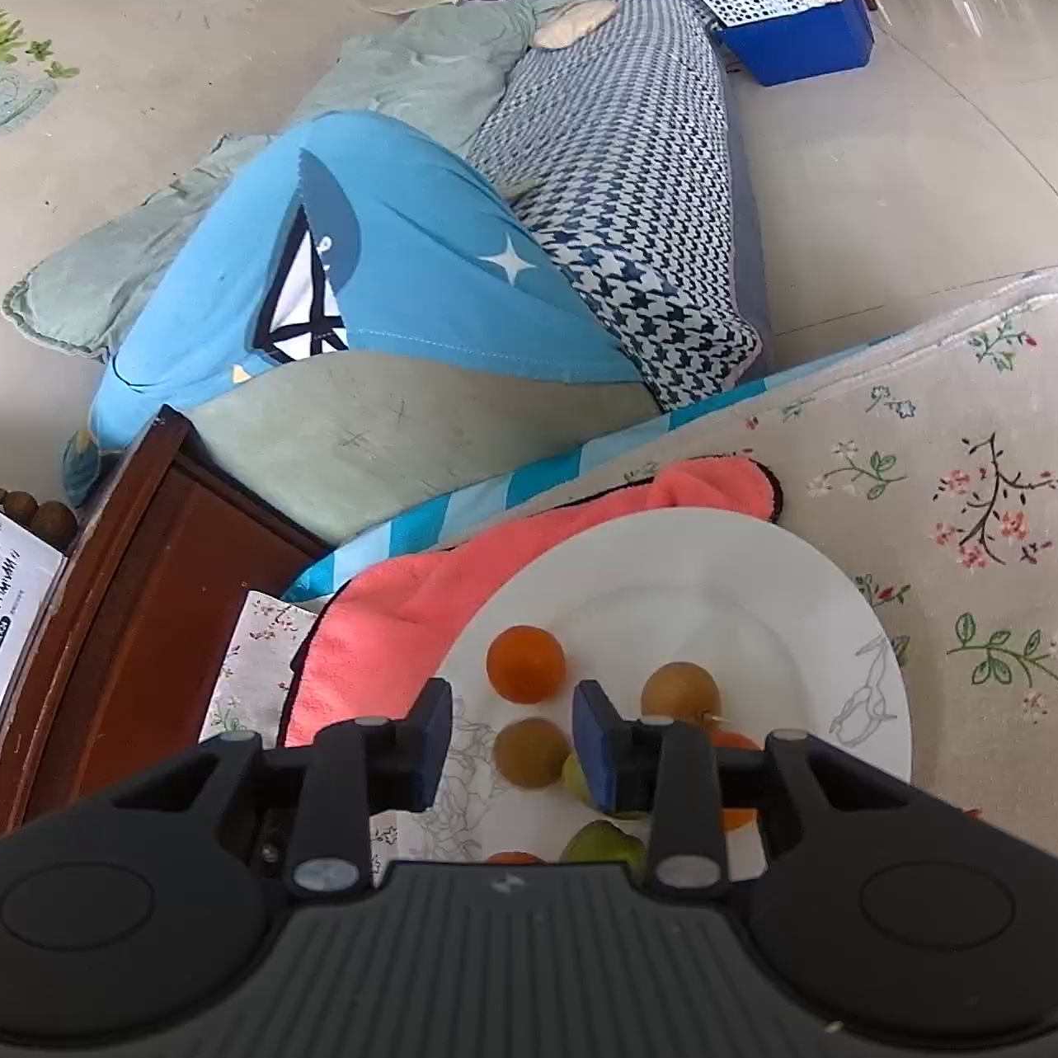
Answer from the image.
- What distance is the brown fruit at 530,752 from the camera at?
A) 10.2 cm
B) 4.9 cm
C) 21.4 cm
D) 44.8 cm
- C
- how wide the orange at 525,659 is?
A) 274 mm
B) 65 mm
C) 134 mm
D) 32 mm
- D
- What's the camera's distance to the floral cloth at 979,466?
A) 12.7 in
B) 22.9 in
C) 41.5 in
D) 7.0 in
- D
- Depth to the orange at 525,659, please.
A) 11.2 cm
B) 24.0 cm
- B
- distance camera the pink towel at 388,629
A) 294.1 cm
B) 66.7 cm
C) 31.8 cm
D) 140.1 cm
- C
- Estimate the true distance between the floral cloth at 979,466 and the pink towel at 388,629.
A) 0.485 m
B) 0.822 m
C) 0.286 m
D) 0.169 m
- C
